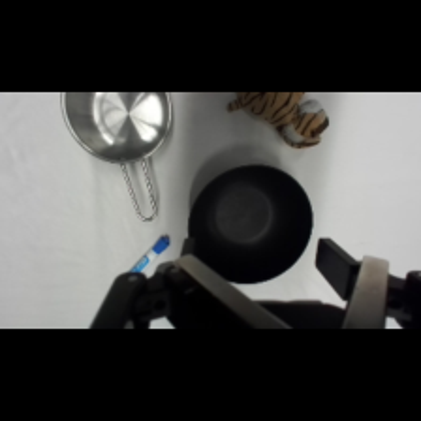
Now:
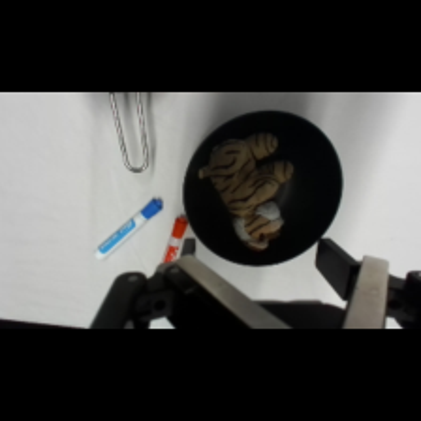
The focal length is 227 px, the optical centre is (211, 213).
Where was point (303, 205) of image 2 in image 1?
[285, 229]
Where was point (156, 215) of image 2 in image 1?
[165, 250]
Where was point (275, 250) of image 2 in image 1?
[266, 269]
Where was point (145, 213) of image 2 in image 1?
[156, 249]
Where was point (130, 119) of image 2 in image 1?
[136, 176]
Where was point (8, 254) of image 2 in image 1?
[41, 298]
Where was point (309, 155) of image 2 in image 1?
[283, 190]
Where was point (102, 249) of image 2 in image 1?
hidden
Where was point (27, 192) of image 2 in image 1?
[54, 244]
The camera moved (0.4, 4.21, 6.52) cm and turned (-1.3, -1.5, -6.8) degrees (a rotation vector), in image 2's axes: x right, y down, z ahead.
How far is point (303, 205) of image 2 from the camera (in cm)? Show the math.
In image 1: (285, 229)
Lens distortion: small
Without the rotation = (285, 229) rotated by (1.3, 1.5, 6.8) degrees = (289, 233)
Disparity in y = 233 - 205 = 28 px
Pixels from centre = 233 - 213 = 20 px
Depth = (focal length * move down - pixels from centre * move ahead) / disparity = (227 * 4.21 - 20 * 6.52) / 28 = (955.67 - 130.4) / 28 = 825.27 / 28 = 29.5 cm
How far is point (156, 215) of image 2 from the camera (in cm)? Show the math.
In image 1: (165, 250)
Lens distortion: small
Without the rotation = (165, 250) rotated by (1.3, 1.5, 6.8) degrees = (168, 239)
Disparity in y = 239 - 215 = 24 px
Pixels from centre = 239 - 213 = 26 px
Depth = (focal length * move down - pixels from centre * move ahead) / disparity = (227 * 4.21 - 26 * 6.52) / 24 = (955.67 - 169.52) / 24 = 786.15 / 24 = 32.8 cm
